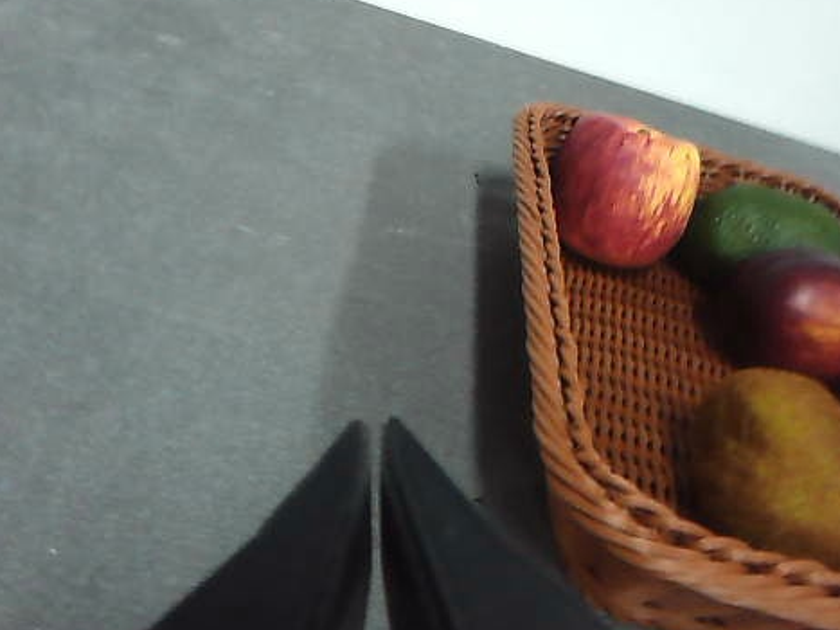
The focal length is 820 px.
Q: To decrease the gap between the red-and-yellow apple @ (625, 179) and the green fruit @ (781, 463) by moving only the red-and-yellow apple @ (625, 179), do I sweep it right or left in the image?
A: right
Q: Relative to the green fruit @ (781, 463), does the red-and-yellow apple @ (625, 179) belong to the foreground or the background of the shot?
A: the background
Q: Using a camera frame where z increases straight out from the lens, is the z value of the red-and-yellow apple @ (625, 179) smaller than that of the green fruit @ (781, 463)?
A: no
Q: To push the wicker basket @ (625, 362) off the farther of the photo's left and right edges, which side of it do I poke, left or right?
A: right
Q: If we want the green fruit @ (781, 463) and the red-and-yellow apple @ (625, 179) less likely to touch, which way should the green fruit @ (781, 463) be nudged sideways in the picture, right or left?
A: right
